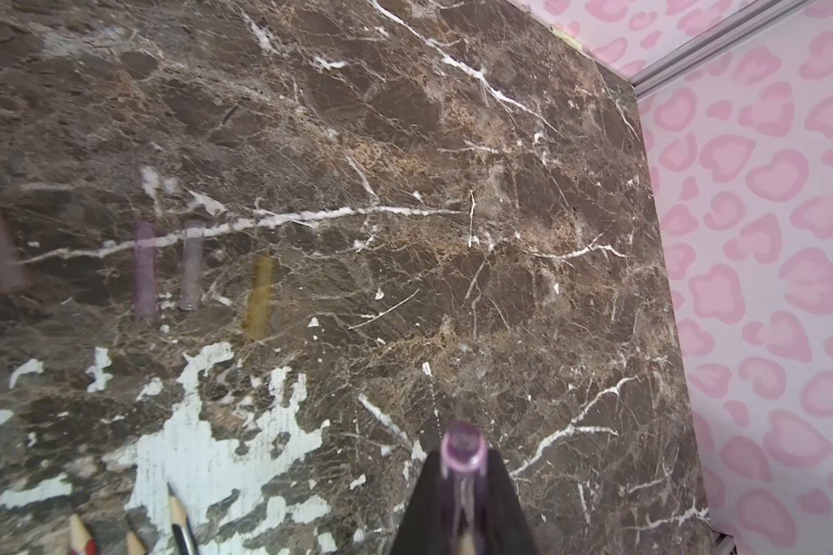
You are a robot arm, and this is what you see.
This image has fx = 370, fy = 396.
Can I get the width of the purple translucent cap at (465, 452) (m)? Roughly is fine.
about 0.01 meters
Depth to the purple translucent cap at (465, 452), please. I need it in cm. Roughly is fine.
about 8 centimeters
